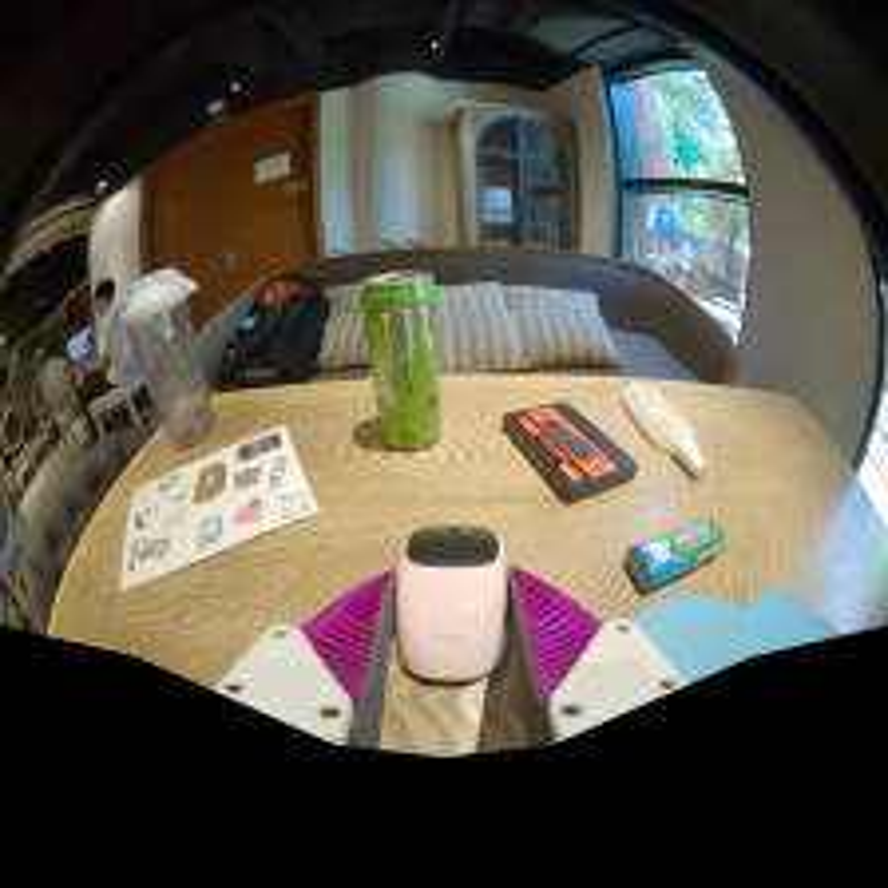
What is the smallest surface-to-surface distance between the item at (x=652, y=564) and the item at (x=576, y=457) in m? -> 0.07 meters
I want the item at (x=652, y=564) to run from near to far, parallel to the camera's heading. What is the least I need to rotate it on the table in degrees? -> 85 degrees
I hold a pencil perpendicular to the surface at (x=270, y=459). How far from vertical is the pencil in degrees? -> 1 degree
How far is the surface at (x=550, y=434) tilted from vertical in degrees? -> 89 degrees
